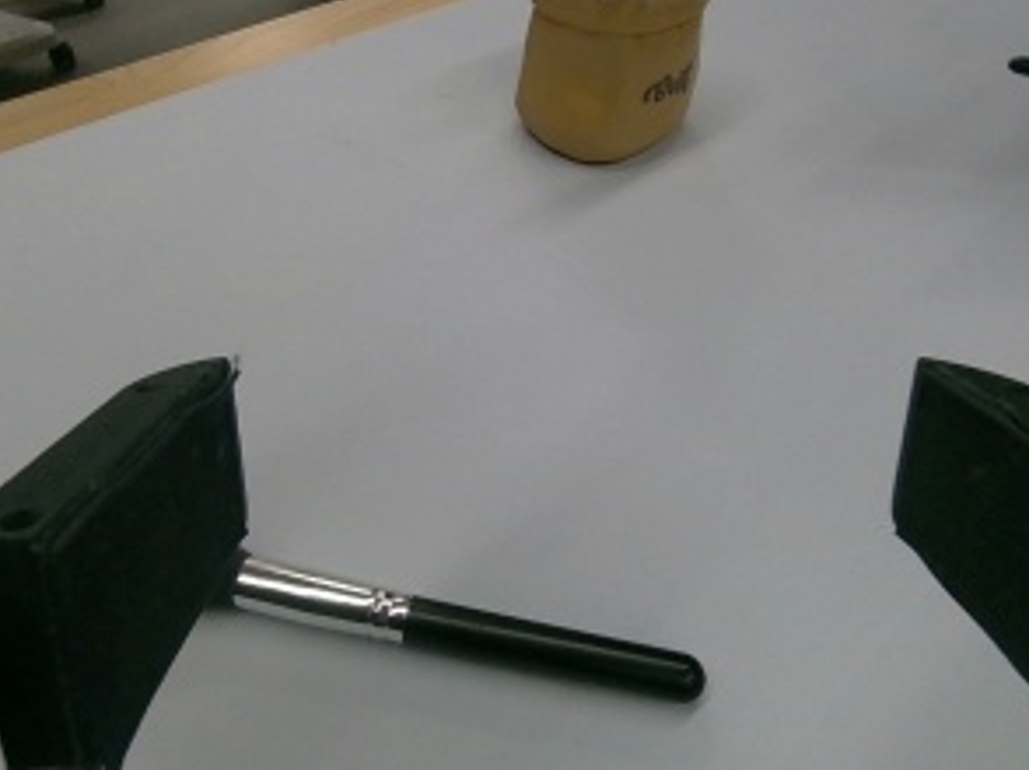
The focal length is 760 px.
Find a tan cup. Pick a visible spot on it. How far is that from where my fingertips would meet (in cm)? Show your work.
Where the fingertips would meet: pixel (560, 391), depth: about 11.2 cm
Tan cup: pixel (610, 47), depth: about 30.5 cm
Forward = object depth - fingertip depth = 30.5 - 11.2 = 19.3 cm
Right of the fingertips: about 3.9 cm
Down from the fingertips: about -12.8 cm
Straight-line distance = sqrt(forward^2 + right^2 + down^2) = sqrt(19.3^2 + 3.9^2 + (-12.8)^2) = 23.5 cm
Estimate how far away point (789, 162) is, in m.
0.347
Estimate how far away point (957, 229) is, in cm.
31.3
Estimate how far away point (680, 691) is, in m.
0.179
